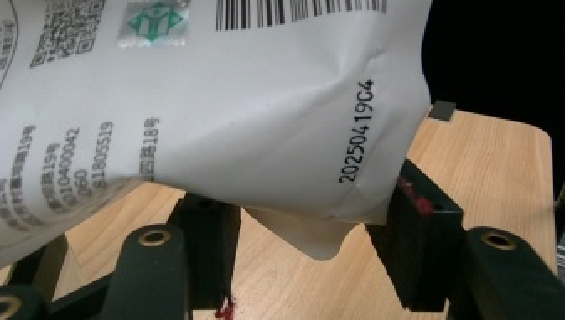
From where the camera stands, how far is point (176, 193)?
0.862ft

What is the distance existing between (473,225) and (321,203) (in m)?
0.21

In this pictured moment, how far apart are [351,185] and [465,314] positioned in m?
0.03

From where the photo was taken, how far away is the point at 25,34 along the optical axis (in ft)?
0.25

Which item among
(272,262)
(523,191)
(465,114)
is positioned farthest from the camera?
(465,114)

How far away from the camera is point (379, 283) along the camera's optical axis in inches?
7.80

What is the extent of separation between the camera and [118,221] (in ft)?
0.78

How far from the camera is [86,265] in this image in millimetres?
207

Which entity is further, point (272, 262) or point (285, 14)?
point (272, 262)

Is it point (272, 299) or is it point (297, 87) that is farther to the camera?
point (272, 299)

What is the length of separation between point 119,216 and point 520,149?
321 millimetres

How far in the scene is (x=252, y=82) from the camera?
0.181 ft

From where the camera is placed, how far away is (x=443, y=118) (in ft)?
1.17

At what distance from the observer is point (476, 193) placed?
0.26m

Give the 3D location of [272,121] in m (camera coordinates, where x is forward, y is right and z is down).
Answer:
(0.054, -0.002, -0.006)

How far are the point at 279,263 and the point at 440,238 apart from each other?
0.499 feet

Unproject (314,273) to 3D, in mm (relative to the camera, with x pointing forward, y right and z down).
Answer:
(203, 18, 63)

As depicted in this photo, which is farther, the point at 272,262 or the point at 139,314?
the point at 272,262

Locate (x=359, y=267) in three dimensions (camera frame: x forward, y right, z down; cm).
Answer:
(20.8, 4.3, 6.1)

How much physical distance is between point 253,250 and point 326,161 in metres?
0.17

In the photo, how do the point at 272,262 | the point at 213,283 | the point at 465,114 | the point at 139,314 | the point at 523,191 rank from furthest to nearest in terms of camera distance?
the point at 465,114 > the point at 523,191 > the point at 272,262 > the point at 213,283 > the point at 139,314

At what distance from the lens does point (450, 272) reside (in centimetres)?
7.0
